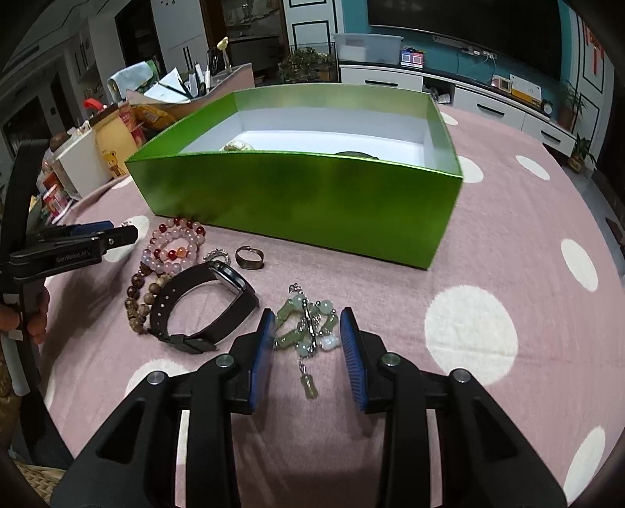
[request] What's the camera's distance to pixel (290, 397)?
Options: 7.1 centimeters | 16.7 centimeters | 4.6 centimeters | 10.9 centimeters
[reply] 10.9 centimeters
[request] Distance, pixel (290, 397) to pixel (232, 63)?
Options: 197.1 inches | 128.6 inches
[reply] 128.6 inches
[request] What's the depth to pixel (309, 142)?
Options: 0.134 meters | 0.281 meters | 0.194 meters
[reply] 0.281 meters
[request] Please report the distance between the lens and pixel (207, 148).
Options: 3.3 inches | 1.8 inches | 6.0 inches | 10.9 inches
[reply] 10.9 inches
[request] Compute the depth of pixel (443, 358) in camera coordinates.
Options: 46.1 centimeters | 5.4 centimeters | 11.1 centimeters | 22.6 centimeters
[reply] 11.1 centimeters
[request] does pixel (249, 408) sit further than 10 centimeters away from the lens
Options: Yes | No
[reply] No
